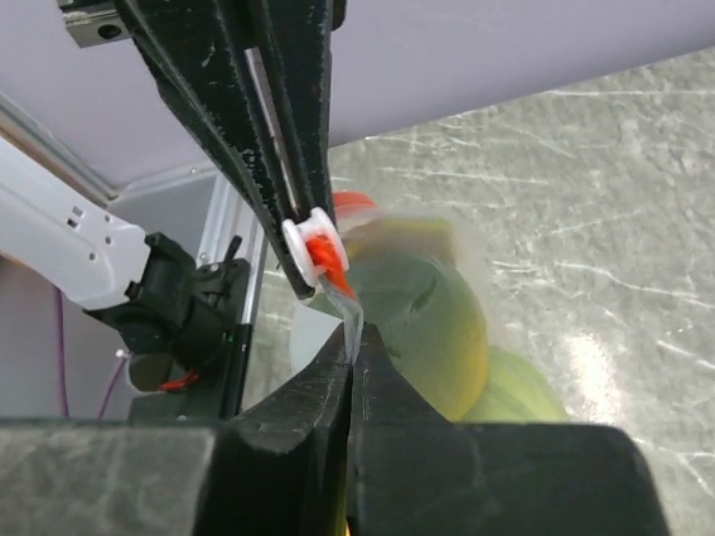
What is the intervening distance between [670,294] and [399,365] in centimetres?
32.9

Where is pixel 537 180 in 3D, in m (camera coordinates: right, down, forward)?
(0.180, -0.087, 0.489)

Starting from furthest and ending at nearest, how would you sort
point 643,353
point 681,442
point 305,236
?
point 643,353 > point 681,442 > point 305,236

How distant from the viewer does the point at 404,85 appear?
0.586 metres

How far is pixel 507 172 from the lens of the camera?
50.9 cm

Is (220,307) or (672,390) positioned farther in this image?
(220,307)

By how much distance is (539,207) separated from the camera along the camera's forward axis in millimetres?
472

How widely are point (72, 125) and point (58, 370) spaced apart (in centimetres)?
31.8

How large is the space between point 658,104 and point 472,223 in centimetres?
22.3

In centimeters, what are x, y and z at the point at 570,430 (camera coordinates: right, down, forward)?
(1.5, 1.1, 3.3)

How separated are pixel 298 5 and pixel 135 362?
525mm

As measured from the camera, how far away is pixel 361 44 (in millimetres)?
547

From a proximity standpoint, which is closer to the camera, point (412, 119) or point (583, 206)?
point (583, 206)

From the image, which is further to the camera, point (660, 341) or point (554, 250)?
point (554, 250)

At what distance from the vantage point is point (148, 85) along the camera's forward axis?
0.611 m

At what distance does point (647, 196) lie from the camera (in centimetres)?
43.6

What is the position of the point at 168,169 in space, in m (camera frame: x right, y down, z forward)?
(-0.273, -0.142, 0.727)

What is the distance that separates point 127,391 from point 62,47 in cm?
39.5

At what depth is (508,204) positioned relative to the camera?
1.598 feet

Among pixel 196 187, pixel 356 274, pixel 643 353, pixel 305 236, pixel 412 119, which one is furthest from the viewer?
pixel 196 187

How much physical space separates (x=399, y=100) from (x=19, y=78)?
0.456m

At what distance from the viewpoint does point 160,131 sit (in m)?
0.674

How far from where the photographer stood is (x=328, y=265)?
0.370 ft
